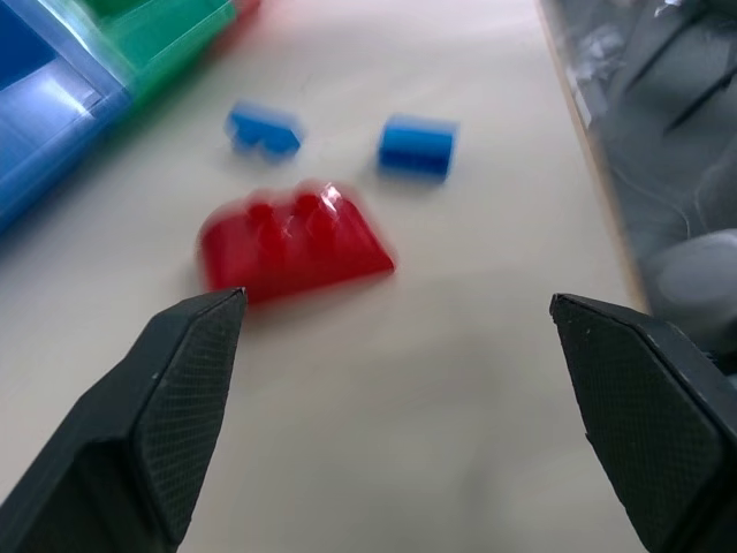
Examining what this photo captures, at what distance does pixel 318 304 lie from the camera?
0.506 feet

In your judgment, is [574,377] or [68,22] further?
[68,22]

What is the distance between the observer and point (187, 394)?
69 mm

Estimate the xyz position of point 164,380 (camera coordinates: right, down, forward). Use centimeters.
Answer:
(-2.8, 1.4, 6.3)

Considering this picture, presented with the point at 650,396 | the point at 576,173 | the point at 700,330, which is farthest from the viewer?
the point at 700,330

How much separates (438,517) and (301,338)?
0.067 m

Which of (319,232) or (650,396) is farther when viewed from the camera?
(319,232)

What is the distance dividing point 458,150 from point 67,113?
0.534 feet

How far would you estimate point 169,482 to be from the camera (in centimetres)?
6.3

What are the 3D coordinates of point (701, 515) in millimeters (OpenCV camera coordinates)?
(44, 32, 60)

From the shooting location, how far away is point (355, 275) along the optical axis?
0.519 feet

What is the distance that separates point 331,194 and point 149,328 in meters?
0.098

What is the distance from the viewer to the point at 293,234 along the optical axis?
148 millimetres

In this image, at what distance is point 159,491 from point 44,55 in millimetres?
191

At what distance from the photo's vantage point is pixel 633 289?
15.5cm

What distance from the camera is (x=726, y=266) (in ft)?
1.209

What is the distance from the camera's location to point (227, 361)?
0.293 feet

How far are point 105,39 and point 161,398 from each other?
0.191 meters

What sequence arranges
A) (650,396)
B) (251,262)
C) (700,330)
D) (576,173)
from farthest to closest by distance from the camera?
(700,330)
(576,173)
(251,262)
(650,396)

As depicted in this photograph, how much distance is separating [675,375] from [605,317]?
0.065 ft

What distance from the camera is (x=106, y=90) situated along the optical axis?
182 mm

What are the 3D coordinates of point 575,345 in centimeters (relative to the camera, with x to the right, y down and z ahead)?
(4.2, 1.4, 9.2)
